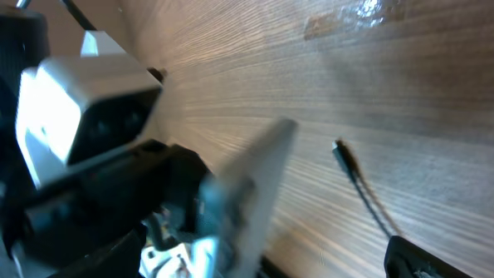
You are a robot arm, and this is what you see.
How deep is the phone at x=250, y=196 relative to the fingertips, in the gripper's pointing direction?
12 millimetres
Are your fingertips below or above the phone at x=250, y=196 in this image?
below
